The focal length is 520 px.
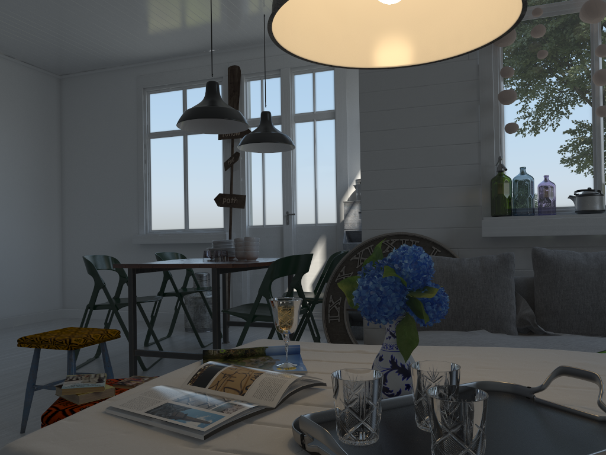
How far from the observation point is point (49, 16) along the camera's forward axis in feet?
19.4

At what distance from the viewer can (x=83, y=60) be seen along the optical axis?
7.34 metres

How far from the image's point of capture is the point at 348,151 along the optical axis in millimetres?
6439

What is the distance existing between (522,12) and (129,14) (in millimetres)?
5679

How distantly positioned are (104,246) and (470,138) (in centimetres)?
579

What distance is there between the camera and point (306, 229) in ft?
21.9

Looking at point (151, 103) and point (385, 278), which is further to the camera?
point (151, 103)

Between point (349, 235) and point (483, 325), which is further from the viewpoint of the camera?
point (349, 235)

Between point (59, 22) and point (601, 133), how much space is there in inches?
226

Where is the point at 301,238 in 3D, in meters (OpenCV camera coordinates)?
(-0.02, 0.02, 6.69)

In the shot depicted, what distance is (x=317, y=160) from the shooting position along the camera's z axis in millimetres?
6643

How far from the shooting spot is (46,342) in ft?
9.69

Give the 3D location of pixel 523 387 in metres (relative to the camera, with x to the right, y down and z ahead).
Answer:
(0.50, 0.34, 1.19)

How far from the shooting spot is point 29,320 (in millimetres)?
7367

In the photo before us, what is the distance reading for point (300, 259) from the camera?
148 inches

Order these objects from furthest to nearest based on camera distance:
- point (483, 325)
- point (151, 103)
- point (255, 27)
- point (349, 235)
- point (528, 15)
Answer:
point (151, 103) → point (255, 27) → point (349, 235) → point (528, 15) → point (483, 325)

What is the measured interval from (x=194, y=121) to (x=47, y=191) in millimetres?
3968

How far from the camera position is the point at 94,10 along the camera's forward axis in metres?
5.81

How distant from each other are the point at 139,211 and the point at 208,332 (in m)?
2.23

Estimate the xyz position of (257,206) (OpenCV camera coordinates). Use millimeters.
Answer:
(-606, -403, 6931)

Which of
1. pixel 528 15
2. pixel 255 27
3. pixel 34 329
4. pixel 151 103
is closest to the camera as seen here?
pixel 528 15

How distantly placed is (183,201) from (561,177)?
5082mm

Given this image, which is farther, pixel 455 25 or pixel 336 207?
pixel 336 207
